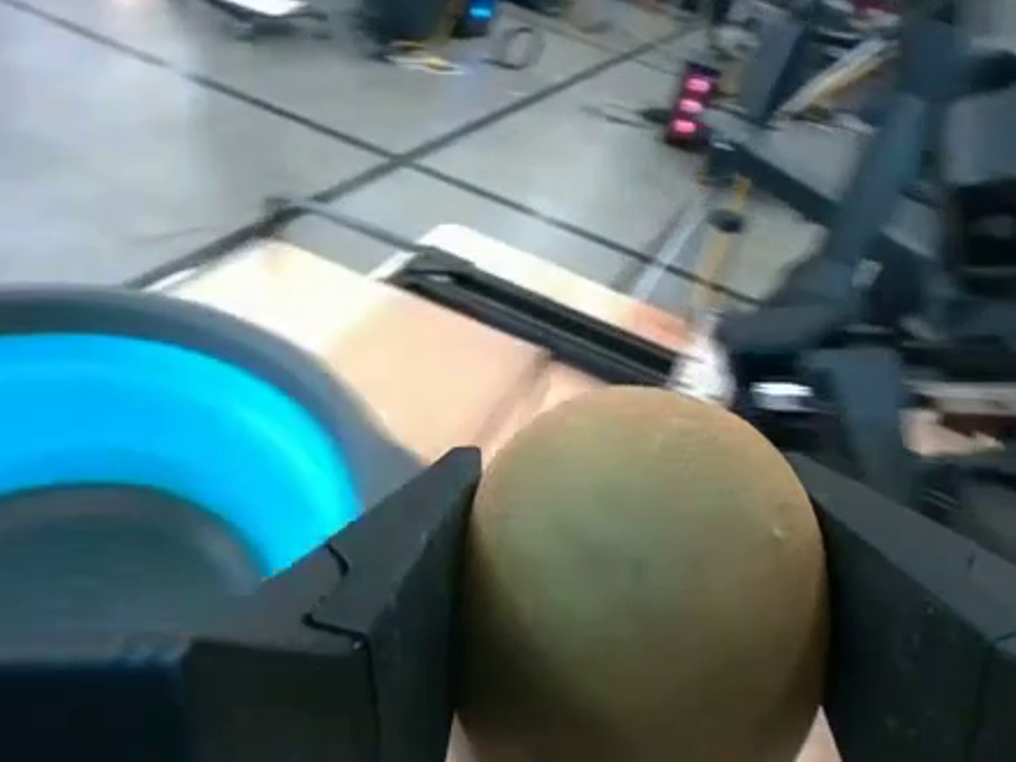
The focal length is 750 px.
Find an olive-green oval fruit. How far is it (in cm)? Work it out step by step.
Location: (646, 607)
Opposite edges: (464, 575), (825, 575)
Span in the image = 825 − 464 = 361 px
Real span ≈ 3.9 cm
Distance from the camera = focal length × real span ÷ span in the image = 750 × 3.9 ÷ 361 = 8.1 cm
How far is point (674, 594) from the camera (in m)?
0.07
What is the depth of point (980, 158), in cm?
20.2
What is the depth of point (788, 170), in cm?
104.3
